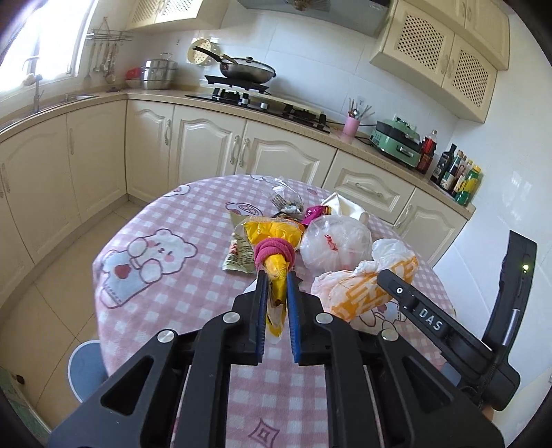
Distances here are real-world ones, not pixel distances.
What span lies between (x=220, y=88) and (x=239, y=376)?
1.223 metres

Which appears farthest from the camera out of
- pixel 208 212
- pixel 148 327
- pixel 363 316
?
pixel 208 212

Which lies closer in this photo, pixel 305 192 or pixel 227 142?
pixel 305 192

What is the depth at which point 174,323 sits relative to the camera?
16.9 centimetres

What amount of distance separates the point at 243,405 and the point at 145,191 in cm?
140.5

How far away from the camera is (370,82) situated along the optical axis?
1.058m

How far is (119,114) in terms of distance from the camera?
0.883m

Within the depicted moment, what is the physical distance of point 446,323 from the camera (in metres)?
0.089

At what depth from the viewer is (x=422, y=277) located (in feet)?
1.115

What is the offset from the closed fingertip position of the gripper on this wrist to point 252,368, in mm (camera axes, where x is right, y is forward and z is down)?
(-21, 26, 92)

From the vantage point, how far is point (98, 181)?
0.939 m

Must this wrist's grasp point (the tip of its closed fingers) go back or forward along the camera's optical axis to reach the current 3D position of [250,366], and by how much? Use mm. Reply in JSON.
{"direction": "forward", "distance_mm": 28}

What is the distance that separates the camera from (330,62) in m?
1.054

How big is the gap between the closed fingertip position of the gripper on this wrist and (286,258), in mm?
16

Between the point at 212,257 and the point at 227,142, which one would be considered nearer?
the point at 212,257

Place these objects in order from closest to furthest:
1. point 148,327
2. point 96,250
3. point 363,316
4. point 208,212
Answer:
point 148,327 < point 363,316 < point 208,212 < point 96,250

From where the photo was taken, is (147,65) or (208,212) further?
(147,65)

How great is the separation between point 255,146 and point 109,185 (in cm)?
99.4

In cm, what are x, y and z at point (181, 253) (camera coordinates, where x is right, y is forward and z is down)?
(-11.5, 24.1, 3.5)

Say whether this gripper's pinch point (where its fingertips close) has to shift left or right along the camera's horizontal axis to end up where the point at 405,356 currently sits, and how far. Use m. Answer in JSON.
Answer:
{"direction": "right", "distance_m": 0.043}

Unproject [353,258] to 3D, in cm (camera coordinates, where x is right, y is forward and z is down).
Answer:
(10.8, 28.2, 4.8)

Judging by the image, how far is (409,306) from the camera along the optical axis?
121mm

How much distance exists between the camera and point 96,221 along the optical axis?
3.342ft

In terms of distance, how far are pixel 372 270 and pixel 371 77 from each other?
140.4 cm

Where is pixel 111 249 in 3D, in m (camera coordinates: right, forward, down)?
(-0.203, 0.206, 0.031)

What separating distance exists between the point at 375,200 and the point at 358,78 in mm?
851

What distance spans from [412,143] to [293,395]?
107.6cm
